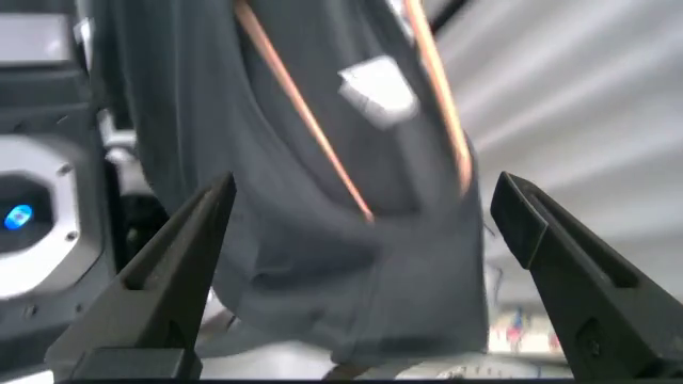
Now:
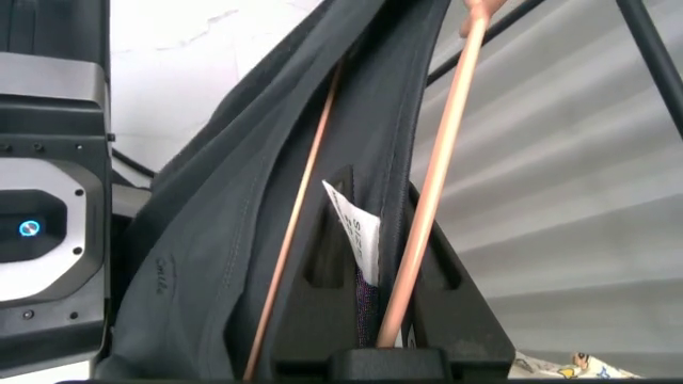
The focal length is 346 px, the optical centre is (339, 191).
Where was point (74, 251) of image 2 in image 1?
[68, 236]
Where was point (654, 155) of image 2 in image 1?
out of view
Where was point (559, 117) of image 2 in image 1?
[640, 25]
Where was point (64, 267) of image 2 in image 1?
[60, 255]
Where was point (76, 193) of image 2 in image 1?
[63, 170]
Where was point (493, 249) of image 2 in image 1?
[557, 192]
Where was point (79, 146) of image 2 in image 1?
[62, 117]
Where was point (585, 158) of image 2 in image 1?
[677, 71]
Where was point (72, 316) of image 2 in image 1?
[77, 308]
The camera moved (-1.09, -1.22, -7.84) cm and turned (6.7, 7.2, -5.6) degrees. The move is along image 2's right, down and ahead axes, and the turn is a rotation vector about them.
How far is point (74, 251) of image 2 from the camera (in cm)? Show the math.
In image 1: (68, 236)
Lens distortion: small
Without the rotation = (68, 236) rotated by (-6.7, -7.2, 5.6) degrees = (-23, 253)
Parallax in x = -23 − 74 = -97 px
Pixels from centre = -23 − 339 = -362 px
Depth = (focal length × move right − pixels from centre × move ahead) ÷ parallax = (346 × (-1.09) − (-362) × (-7.84)) ÷ (-97) = (-377.14 − 2838.08) ÷ (-97) = -3215.22 ÷ (-97) = 33.1 cm
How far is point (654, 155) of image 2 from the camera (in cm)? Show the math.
In image 1: out of view, so can't triangulate
Estimated depth ≈ 89.9 cm
